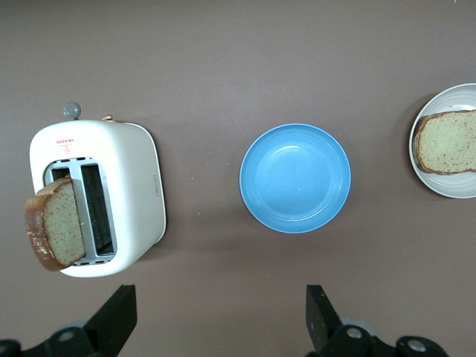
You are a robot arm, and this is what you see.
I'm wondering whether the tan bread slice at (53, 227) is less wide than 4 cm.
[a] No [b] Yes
[a]
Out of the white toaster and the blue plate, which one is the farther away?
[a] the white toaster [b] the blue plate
[b]
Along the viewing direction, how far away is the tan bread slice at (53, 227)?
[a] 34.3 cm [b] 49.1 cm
[a]
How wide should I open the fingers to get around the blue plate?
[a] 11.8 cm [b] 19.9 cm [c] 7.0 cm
[b]
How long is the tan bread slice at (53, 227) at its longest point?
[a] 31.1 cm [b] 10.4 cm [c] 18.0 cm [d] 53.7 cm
[b]
